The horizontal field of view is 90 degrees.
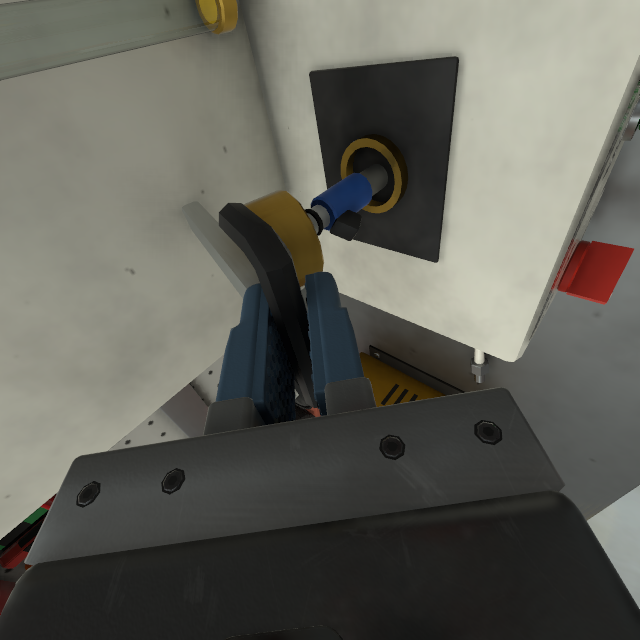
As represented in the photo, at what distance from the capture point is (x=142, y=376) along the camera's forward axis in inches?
10.07

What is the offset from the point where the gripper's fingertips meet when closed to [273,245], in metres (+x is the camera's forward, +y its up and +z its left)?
(-0.040, 0.019, 0.005)

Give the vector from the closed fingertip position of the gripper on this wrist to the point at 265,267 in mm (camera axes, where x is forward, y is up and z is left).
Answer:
(-41, 12, 7)

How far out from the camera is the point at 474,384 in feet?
1.568

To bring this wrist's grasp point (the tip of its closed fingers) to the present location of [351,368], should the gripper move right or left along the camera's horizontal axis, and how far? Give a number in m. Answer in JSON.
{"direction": "right", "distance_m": 0.017}

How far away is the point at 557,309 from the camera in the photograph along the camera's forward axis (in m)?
0.323

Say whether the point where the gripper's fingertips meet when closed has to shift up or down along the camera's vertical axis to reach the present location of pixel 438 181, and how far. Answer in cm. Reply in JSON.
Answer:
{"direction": "up", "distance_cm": 8.2}

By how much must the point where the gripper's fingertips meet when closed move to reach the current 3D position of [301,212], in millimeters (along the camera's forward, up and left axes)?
(21, 49, 0)

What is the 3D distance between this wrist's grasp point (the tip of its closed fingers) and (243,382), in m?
0.051

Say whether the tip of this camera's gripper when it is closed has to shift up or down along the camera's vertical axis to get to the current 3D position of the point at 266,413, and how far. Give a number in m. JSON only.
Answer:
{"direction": "down", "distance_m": 0.027}

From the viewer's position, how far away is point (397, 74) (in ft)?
0.569

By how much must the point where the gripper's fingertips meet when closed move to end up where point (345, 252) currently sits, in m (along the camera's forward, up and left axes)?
(0.169, 0.061, -0.033)

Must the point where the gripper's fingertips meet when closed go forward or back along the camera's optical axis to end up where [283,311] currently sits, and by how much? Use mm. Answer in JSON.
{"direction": "back", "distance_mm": 31}

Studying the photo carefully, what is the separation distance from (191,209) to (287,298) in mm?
146

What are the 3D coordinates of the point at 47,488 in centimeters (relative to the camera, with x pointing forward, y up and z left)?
(23.2, -12.3, 19.9)

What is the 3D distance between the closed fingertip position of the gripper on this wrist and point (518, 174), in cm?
14.1

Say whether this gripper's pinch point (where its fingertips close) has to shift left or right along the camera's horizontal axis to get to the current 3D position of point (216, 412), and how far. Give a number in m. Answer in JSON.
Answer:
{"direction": "left", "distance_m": 0.017}

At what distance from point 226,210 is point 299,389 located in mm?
84

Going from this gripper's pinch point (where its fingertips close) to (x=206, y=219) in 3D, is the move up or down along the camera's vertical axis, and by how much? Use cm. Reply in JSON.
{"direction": "up", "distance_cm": 5.8}
